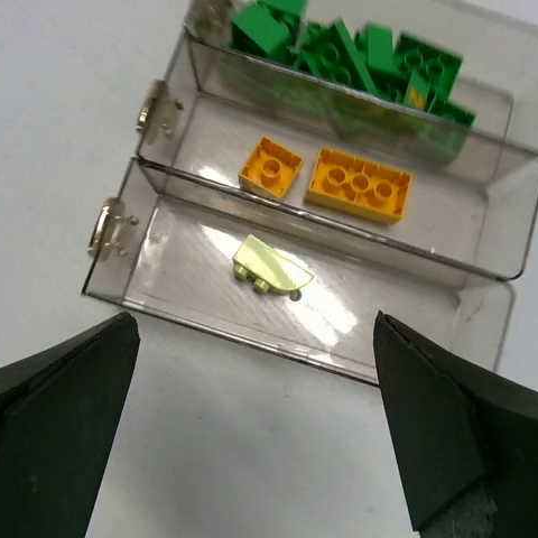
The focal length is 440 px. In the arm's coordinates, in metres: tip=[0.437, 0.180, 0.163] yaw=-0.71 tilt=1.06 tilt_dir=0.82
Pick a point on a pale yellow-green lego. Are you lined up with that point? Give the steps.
Pale yellow-green lego: pixel (257, 262)
Spot straight below the gripper: (248, 337)
Error right in the picture ≈ 0.004 m
Error up in the picture ≈ 0.044 m
Picture right, in the arm's axes = (cos(yaw), sin(yaw)) = (cos(-0.71), sin(-0.71)) = (0.758, -0.652)
Picture up, in the arm's axes = (-sin(yaw), cos(yaw)) = (0.652, 0.758)
Move = error right × picture right + error up × picture up = 0.004 × (0.758, -0.652) + 0.044 × (0.652, 0.758) = (0.032, 0.031) m
Target = tip + move = (0.437, 0.180) + (0.032, 0.031) = (0.469, 0.211) m
Length of the move = √(0.032² + 0.031²) = 0.045 m
Lined up (within 0.02 m)? 0.045 ≥ 0.02, so no
